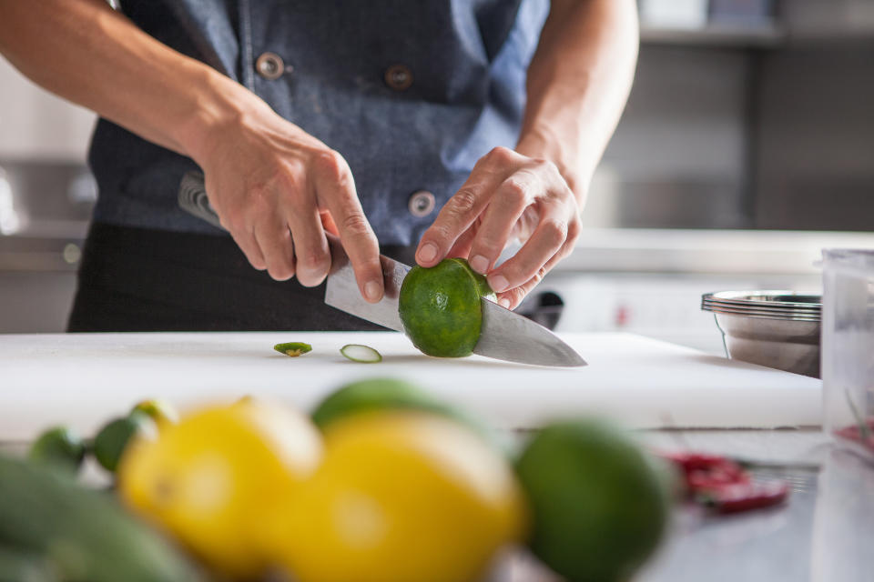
Query: Distance of the black apron from the lens?
A) 101.9 cm
B) 55.9 cm
C) 16.8 cm
D) 30.7 cm
Result: A
Query: What's the spatial distance between the green lime in foreground at (394, 399) and the black apron at (193, 288)?
A) 10.3 cm
B) 53.8 cm
C) 17.9 cm
D) 31.0 cm
Result: B
Query: What's the z-distance of the green lime in foreground at (394, 399) from the camera?
A) 51.3 cm
B) 105.7 cm
C) 12.1 cm
D) 24.9 cm
Result: A
Query: The spot at pixel (842, 372) vs the spot at pixel (250, 487): is the first one farther from the camera?
A) No
B) Yes
Result: B
